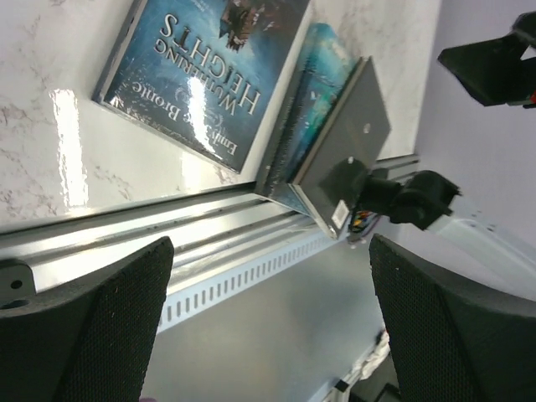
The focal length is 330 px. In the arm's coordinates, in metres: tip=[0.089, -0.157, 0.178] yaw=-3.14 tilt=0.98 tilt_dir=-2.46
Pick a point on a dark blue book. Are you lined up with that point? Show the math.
Dark blue book: pixel (193, 71)
Spot straight below the gripper: (104, 179)
Gap right in the image ≈ 0.075 m
Gap up in the image ≈ 0.081 m
Image right, in the arm's axes = (cos(yaw), sin(yaw)) = (cos(-3.14), sin(-3.14)) = (-1.000, -0.002)
Image up, in the arm's axes = (-sin(yaw), cos(yaw)) = (0.002, -1.000)
Move = gap right × image right + gap up × image up = 0.075 × (-1.000, -0.002) + 0.081 × (0.002, -1.000) = (-0.075, -0.081) m
Target = tip + move = (0.089, -0.157) + (-0.075, -0.081) = (0.014, -0.238) m
Length of the move = √((-0.075)² + (-0.081)²) = 0.110 m
Lined up (within 0.02 m)? 0.110 ≥ 0.02, so no
